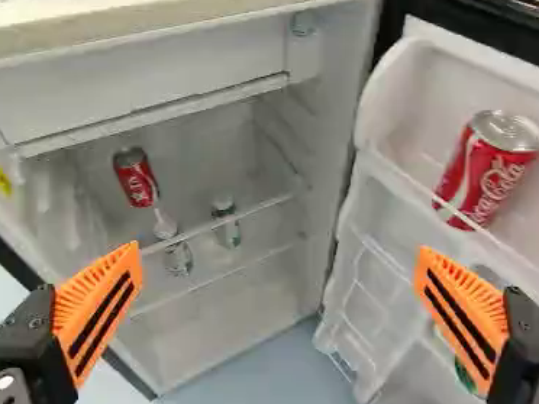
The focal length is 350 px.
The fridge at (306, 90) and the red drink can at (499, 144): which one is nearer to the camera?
The red drink can.
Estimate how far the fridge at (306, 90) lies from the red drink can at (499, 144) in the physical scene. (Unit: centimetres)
33 cm.
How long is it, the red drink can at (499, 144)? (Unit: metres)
0.11 m.
